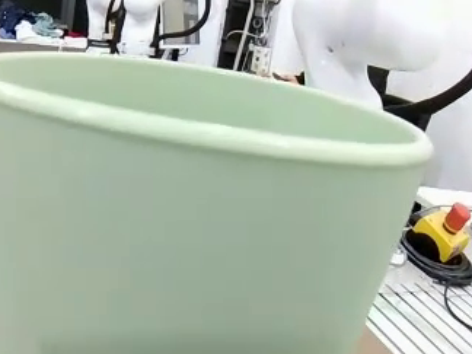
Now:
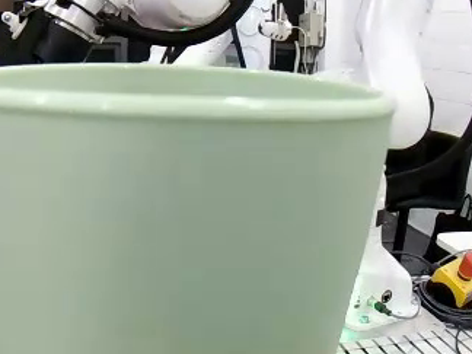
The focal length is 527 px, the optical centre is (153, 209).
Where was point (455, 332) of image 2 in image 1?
[441, 288]
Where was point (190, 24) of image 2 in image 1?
out of view
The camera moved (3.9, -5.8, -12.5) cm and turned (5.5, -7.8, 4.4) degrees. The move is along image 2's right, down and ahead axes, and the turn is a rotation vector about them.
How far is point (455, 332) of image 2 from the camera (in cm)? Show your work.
Same point in image 1: (441, 288)
Lens distortion: too large to triangulate
Estimated depth ≈ 77.3 cm
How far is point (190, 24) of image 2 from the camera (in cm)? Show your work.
Same point in image 1: out of view, so can't triangulate
Estimated depth ≈ 56.2 cm
